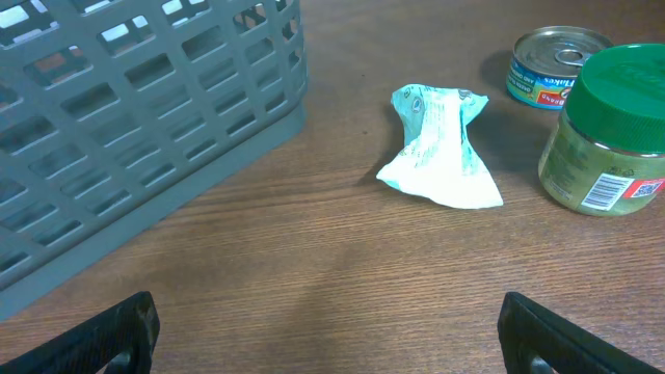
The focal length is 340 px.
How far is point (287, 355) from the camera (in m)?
0.20
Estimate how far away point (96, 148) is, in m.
0.21
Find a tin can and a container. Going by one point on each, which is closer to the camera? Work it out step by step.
Tin can: pixel (553, 51), depth ~ 28.3 cm
Container: pixel (601, 167), depth ~ 18.9 cm
Comparison: 18.9 < 28.3
Closer to the camera: container
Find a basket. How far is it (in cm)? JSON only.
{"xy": [153, 87], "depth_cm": 20.5}
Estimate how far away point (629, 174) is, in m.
0.18
